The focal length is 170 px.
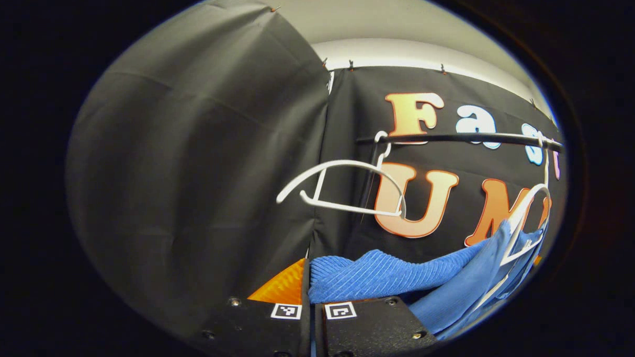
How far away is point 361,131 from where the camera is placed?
74.3 cm

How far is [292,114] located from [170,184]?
19.71 inches

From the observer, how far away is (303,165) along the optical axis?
708 millimetres

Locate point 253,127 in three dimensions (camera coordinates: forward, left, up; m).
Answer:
(0.443, 0.186, 0.171)

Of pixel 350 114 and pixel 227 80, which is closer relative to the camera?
pixel 227 80

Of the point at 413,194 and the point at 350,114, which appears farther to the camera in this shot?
the point at 350,114

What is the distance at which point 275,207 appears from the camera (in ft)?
1.851

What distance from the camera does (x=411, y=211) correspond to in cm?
52.5

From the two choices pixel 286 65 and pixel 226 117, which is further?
pixel 286 65

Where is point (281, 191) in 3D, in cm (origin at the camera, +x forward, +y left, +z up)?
(58.2, 12.9, -5.1)

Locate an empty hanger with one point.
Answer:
(346, 187)

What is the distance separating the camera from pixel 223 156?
0.367 meters

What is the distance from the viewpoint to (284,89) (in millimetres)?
532

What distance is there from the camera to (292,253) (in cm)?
63.0

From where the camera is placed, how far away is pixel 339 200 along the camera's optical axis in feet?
2.419

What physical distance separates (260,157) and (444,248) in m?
0.738

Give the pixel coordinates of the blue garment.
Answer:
(382, 277)

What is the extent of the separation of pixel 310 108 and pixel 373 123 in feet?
0.971

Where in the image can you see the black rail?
[465, 139]

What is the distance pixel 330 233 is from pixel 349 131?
555mm
